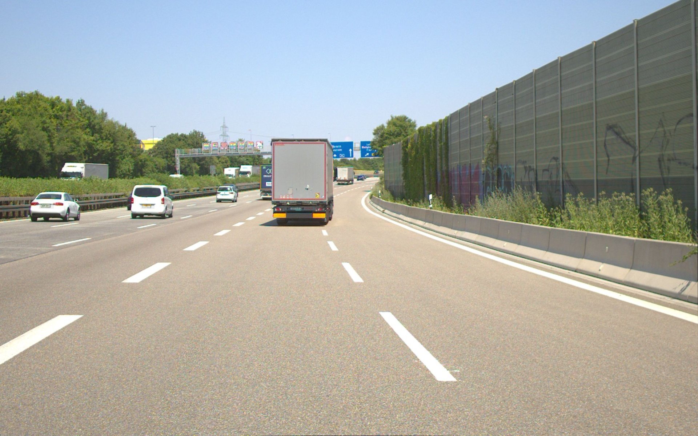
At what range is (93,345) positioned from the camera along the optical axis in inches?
492

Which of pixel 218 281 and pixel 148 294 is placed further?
pixel 218 281

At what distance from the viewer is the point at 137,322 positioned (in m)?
14.7

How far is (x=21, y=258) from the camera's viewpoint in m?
28.0

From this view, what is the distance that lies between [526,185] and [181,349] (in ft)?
108

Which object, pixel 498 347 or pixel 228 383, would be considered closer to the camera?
pixel 228 383

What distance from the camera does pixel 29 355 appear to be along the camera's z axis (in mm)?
11690

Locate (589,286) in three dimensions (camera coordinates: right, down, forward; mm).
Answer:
(4157, 1240, 21313)

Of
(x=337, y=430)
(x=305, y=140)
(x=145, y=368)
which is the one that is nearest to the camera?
(x=337, y=430)

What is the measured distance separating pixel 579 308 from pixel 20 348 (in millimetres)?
8125

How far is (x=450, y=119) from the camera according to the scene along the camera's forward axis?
69.1 metres

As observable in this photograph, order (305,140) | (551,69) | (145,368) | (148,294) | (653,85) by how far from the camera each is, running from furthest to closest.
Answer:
(305,140) → (551,69) → (653,85) → (148,294) → (145,368)

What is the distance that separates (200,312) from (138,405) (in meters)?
7.02

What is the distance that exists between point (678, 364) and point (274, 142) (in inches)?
1766

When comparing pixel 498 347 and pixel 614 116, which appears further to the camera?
pixel 614 116

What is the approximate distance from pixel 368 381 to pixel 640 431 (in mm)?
2797

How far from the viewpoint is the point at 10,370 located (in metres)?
10.7

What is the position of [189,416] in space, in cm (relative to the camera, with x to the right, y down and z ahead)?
(-109, 140, 862)

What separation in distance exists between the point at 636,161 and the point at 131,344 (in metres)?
19.4

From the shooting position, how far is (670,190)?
88.0 feet

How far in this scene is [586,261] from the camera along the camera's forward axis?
2582cm

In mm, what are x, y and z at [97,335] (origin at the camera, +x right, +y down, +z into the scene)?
(-2670, 1307, 13371)

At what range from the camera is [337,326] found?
47.7ft
